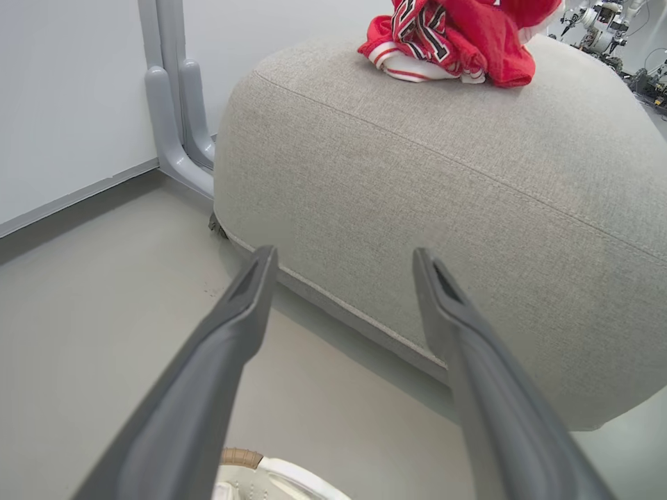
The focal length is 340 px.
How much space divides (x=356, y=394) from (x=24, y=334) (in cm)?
44.0

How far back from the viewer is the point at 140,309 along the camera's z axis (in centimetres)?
48.3

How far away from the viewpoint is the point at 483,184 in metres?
0.290

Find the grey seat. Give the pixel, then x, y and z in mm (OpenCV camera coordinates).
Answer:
[481,201], at (129, -43, 289)

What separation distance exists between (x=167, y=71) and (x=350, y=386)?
0.580m

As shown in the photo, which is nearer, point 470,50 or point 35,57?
point 470,50

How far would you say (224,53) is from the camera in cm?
62.3

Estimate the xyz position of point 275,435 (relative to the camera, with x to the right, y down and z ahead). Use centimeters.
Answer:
(-6.9, 22.2, 40.8)

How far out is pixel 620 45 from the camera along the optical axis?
101.65 inches

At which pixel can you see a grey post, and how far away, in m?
[168,103], 0.560 m

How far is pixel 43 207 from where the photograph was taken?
48.0cm

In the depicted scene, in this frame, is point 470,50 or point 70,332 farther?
point 70,332

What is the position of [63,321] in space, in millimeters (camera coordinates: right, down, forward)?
(-362, 97, 446)

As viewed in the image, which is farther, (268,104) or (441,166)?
(268,104)

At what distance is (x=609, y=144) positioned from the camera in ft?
1.066

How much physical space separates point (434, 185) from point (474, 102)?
0.368 ft

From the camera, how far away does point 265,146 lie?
0.358 meters

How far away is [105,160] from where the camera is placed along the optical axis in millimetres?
528

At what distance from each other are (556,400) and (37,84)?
27.30 inches
